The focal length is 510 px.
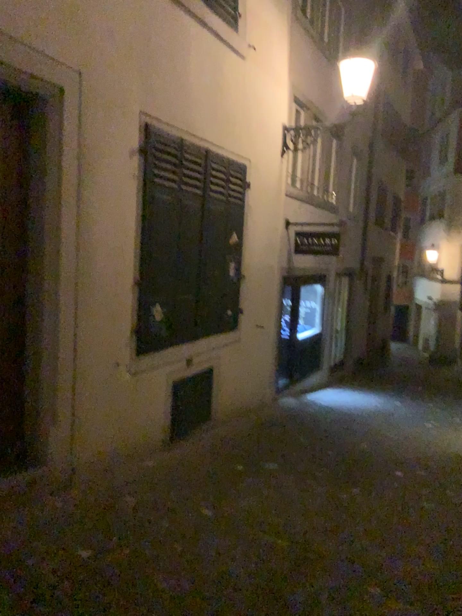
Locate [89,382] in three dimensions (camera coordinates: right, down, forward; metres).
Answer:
(-1.12, 0.64, 4.04)

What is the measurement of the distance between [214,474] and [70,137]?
8.99ft

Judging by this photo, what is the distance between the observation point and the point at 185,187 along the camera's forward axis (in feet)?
16.1

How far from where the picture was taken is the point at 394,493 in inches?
163

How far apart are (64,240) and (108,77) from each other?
1.31m

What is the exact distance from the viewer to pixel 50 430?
371 cm

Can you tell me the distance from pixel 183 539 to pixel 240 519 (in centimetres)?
59

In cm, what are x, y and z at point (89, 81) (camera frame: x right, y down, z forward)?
(-102, -158, 369)

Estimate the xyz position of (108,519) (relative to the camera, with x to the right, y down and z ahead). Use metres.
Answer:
(-0.80, 1.44, 3.37)

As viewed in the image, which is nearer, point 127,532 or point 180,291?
point 127,532

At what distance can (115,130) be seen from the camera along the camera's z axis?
4020 mm

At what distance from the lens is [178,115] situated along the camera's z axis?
4.75m

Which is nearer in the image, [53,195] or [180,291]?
[53,195]

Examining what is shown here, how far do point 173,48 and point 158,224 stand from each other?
5.17ft

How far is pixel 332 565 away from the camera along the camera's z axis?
10.3 feet

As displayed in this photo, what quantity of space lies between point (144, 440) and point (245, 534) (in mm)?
1703

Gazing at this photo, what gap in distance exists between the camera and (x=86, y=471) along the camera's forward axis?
3.85m

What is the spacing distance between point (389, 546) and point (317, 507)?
72 cm

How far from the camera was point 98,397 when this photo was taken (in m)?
4.16

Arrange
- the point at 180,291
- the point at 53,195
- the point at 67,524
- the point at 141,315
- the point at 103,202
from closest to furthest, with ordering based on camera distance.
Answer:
1. the point at 67,524
2. the point at 53,195
3. the point at 103,202
4. the point at 141,315
5. the point at 180,291

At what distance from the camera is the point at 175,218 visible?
484 centimetres

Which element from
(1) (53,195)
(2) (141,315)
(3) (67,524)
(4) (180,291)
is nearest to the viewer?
(3) (67,524)
